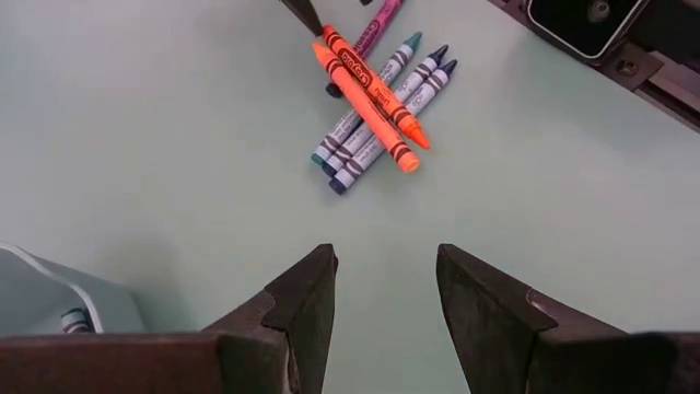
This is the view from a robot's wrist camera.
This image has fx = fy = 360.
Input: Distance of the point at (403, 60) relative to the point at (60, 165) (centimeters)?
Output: 21.2
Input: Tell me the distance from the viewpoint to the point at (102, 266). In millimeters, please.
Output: 184
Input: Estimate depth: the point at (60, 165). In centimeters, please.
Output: 21.1
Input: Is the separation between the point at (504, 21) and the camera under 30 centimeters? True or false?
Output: True.
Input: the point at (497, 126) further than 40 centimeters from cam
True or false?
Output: False.
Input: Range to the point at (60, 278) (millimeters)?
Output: 129
